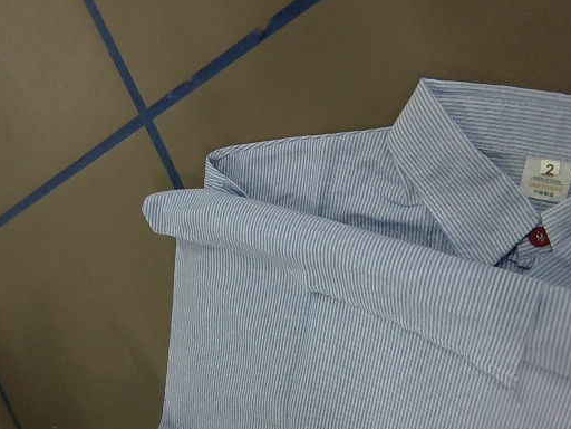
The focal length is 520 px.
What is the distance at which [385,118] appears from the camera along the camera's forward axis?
0.338 metres

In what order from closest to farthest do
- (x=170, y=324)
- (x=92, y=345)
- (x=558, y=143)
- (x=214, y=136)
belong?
(x=558, y=143)
(x=214, y=136)
(x=170, y=324)
(x=92, y=345)

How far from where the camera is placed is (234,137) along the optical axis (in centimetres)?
39.5

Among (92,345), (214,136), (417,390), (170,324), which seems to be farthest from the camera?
(92,345)

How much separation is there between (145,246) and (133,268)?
0.100 feet

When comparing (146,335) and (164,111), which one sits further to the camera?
(146,335)

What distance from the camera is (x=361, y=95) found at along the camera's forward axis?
341mm

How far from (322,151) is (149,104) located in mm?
160

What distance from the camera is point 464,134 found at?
1.036ft

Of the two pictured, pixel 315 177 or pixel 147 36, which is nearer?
pixel 315 177

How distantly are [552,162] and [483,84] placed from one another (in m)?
0.060

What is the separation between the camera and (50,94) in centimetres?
47.7

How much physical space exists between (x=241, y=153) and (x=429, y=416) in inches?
9.16

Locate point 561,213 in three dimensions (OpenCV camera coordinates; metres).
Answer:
(0.162, 0.000, 0.303)

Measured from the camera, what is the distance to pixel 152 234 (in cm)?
45.6

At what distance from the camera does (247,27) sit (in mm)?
369

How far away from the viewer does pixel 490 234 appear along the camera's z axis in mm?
321

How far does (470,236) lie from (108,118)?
1.028 ft

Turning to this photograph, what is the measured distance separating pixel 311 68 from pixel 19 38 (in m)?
0.301

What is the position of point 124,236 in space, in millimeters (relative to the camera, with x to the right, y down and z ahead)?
(-148, 20, 474)

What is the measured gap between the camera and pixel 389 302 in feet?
1.133

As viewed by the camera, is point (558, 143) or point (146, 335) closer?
point (558, 143)

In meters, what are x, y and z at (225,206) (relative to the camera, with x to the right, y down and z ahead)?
(-0.045, -0.006, 0.389)
